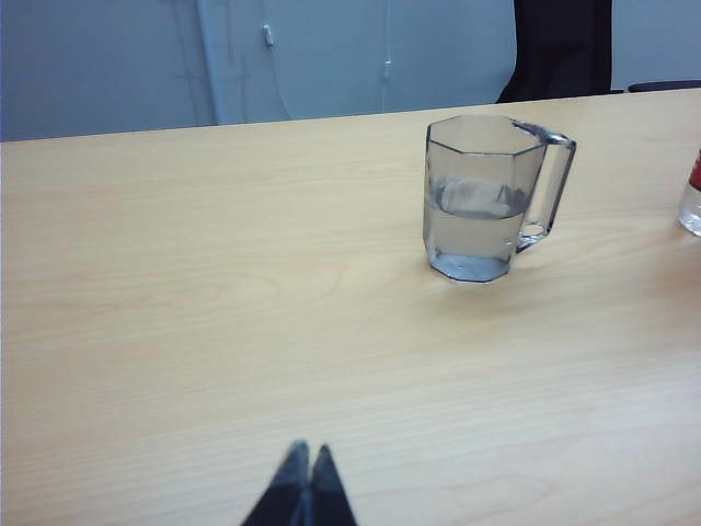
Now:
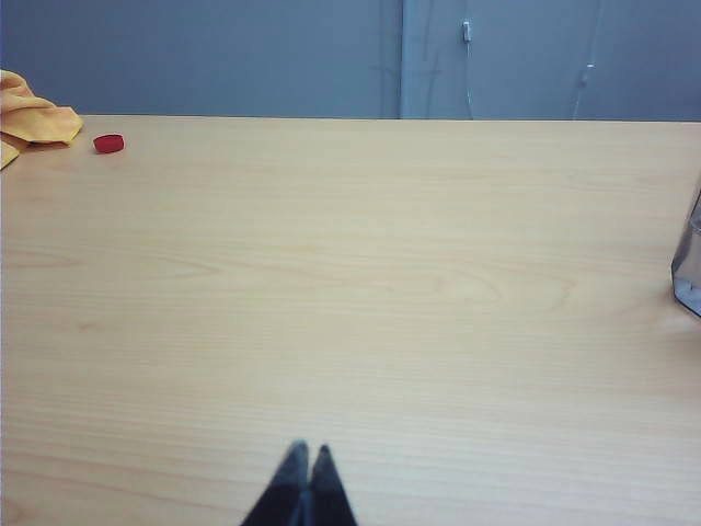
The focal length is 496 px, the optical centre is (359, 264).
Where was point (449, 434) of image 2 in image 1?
[221, 438]
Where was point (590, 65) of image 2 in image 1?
[388, 61]
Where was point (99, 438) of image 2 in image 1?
out of view
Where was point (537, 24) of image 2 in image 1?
[333, 25]
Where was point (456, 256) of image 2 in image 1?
[239, 260]
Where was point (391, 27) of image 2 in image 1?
[190, 33]
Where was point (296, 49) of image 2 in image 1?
[86, 62]
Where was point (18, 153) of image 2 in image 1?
out of view
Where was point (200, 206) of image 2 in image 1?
out of view
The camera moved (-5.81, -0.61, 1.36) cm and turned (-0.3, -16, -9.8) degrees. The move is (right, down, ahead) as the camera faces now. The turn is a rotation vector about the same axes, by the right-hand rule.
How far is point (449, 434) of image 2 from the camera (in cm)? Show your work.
Match in image 1: (221, 438)
Lens distortion: small
Without the rotation = (221, 438) rotated by (0.3, 16, 9.8) degrees = (337, 414)
Disparity in x = 337 - 449 = -112 px
Pixels from centre = 337 - 359 = -22 px
Depth = (focal length * move right - pixels from centre * move ahead) / disparity = (496 * (-5.81) - (-22) * 1.36) / (-112) = (-2881.76 - (-29.92)) / (-112) = -2851.84 / (-112) = 25.5 cm
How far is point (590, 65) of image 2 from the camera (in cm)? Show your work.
Match in image 1: (388, 61)
Lens distortion: small
Without the rotation = (388, 61) rotated by (0.3, 16, 9.8) degrees = (571, 65)
Disparity in x = 571 - 590 = -19 px
Pixels from centre = 571 - 359 = 212 px
Depth = (focal length * move right - pixels from centre * move ahead) / disparity = (496 * (-5.81) - 212 * 1.36) / (-19) = (-2881.76 - 288.32) / (-19) = -3170.08 / (-19) = 166.8 cm
